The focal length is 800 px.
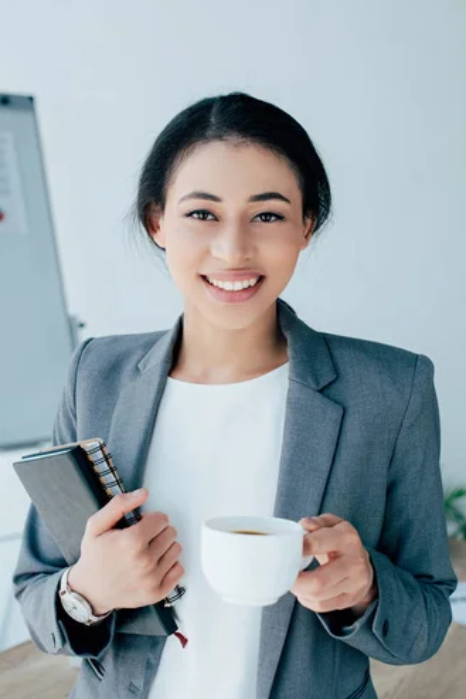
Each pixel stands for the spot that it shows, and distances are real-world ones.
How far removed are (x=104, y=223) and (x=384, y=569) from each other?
2.73 meters

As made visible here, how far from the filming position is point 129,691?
2.87ft

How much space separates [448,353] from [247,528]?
275 cm

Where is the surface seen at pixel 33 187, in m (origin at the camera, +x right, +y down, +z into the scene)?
(-0.57, -0.46, 2.30)

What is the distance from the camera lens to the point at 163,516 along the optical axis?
811mm

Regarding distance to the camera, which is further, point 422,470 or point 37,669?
point 37,669

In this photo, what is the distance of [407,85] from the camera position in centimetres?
320

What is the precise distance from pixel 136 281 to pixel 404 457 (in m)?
2.61

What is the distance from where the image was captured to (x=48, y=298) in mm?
2311

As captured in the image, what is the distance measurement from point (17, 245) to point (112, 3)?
4.88 ft

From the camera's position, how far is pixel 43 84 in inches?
131

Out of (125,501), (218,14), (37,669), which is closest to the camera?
(125,501)

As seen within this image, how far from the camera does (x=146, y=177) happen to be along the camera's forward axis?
99 centimetres

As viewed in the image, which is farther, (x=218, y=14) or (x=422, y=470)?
(x=218, y=14)

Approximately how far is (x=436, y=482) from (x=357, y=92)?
8.66ft

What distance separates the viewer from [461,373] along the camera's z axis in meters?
3.33

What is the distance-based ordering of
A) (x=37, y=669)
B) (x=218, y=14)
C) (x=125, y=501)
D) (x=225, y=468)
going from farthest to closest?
(x=218, y=14)
(x=37, y=669)
(x=225, y=468)
(x=125, y=501)

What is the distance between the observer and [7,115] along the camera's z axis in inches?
88.5

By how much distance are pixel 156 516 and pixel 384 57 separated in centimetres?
284

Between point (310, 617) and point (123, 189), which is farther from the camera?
point (123, 189)

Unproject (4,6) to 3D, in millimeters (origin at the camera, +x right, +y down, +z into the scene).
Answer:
(-923, -1388, 3236)

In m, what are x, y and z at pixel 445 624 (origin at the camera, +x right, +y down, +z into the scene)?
(0.24, 0.31, 0.90)

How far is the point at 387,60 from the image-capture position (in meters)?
3.21
